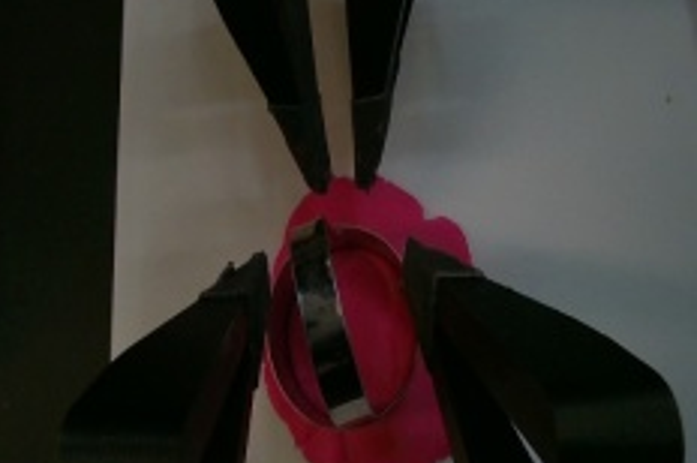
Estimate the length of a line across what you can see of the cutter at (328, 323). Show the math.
Physical span: about 1.2 cm
Edges: (303, 330), (344, 320)
Span in the image = sqrt((344 - 303)^2 + (330 - 320)^2) = 42 px
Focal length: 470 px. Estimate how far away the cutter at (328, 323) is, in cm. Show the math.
Depth = focal length * physical span / span in the image = 470 * 1.2 / 42 = 13.4 cm
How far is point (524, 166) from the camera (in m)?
0.201
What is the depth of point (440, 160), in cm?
20.9
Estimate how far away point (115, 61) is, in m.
0.254
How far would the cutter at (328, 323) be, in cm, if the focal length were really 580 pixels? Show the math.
Depth = focal length * physical span / span in the image = 580 * 1.2 / 42 = 16.6 cm
